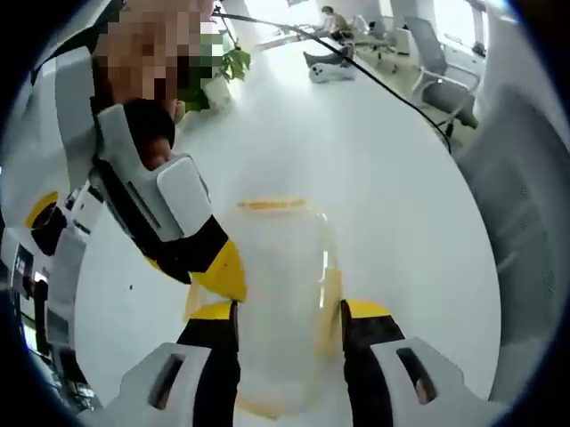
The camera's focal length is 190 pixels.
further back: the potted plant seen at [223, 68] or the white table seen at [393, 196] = the potted plant
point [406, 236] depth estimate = 7.2 in
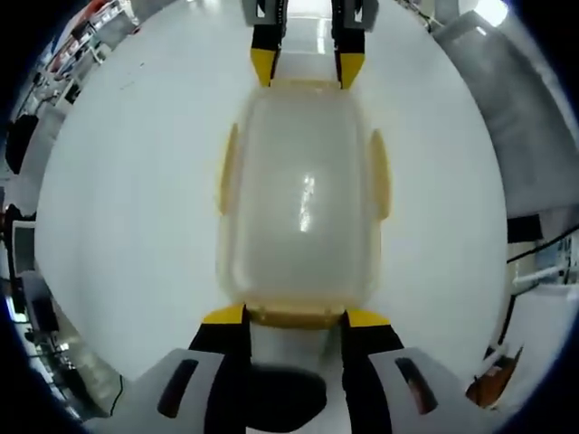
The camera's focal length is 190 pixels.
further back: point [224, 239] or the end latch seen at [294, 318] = point [224, 239]
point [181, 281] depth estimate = 4.9 in
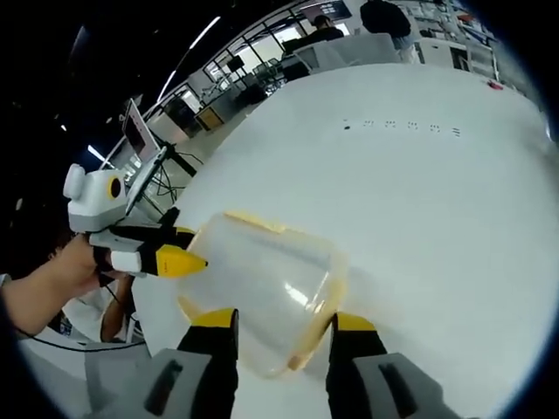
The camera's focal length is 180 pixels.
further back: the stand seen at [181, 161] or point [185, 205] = the stand seen at [181, 161]
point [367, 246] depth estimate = 6.9 in
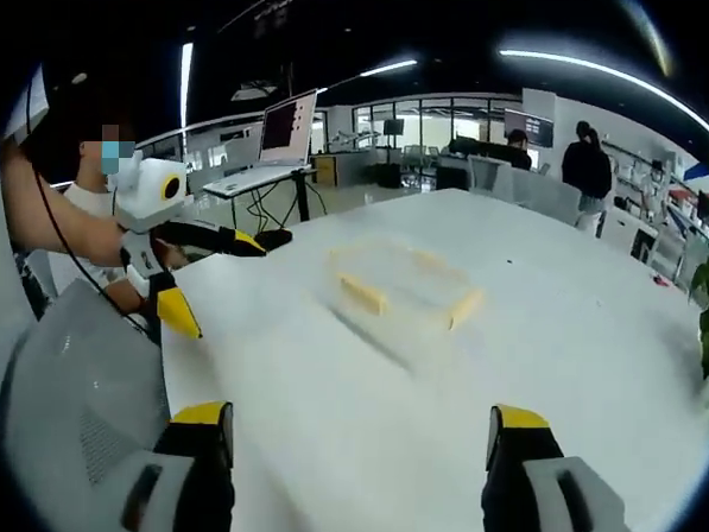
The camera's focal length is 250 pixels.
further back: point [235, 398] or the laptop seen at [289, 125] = the laptop seen at [289, 125]
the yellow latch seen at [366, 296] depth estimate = 9.8 in
